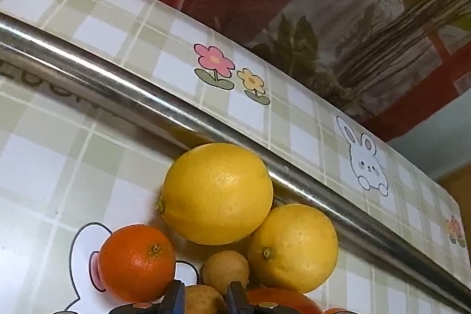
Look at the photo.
Q1. Check whether the width of the yellow-green round fruit seen at (216, 194) is under 140 millimetres. Write 1 for yes and 0 for no.
A1. 1

Q2. How far does the small brown round fruit seen at (224, 266) sit from the yellow-green round fruit seen at (216, 194), in millimetres? Tell me briefly.
A2. They're about 42 millimetres apart.

Q3. Let me know the depth of the small brown round fruit seen at (224, 266). In millimetres, please. Tell me briefly.
A3. Around 190 millimetres.

